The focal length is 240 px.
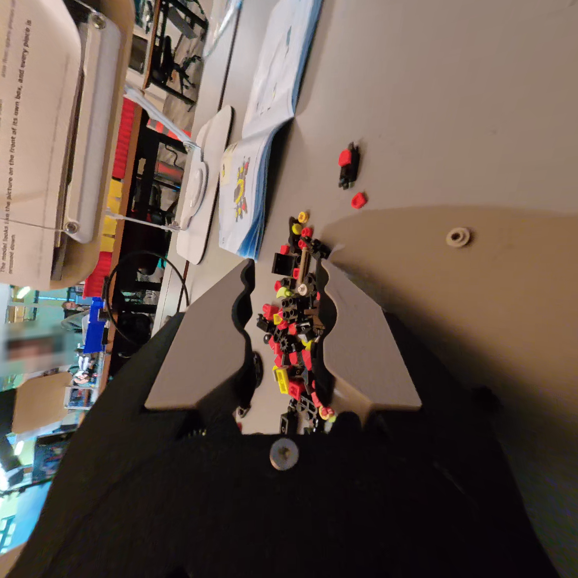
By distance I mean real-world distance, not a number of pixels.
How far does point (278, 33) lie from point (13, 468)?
7.570 feet

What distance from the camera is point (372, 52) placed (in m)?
0.147

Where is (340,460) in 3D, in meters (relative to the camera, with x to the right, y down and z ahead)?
(0.010, 0.035, 0.049)

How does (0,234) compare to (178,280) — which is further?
(178,280)

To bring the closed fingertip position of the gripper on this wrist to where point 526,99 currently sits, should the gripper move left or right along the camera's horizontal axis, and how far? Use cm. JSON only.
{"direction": "right", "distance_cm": 8.6}

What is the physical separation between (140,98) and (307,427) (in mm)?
393

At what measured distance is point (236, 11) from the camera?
1.202ft

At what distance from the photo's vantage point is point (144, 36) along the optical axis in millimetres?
3845

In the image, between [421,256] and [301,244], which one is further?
[301,244]

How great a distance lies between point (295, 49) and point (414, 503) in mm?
294

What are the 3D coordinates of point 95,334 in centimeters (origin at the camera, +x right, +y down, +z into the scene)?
(-119.3, 28.1, 149.4)

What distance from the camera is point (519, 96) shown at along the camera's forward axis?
0.090m

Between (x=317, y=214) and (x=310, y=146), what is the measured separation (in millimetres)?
59

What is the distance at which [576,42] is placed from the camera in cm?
8.0

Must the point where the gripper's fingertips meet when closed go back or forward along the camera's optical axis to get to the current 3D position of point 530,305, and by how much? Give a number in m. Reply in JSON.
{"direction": "back", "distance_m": 0.071}

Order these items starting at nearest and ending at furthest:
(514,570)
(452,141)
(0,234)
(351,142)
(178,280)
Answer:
(514,570) → (452,141) → (351,142) → (0,234) → (178,280)

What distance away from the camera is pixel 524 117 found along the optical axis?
8.8 cm

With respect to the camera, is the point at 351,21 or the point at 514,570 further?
the point at 351,21

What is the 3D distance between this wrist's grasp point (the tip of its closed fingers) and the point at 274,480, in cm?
11.8

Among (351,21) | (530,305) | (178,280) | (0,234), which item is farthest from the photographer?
(178,280)

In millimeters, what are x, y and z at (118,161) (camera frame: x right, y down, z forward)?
(-934, -700, 1328)

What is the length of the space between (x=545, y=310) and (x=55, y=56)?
40.2 centimetres

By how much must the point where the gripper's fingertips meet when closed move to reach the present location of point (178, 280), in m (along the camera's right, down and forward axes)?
(-0.200, -0.001, 0.288)

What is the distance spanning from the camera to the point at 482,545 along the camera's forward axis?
3.9 centimetres

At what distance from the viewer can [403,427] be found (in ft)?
0.193

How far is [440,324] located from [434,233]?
4.0 cm

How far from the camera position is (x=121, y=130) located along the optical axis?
4.294 ft
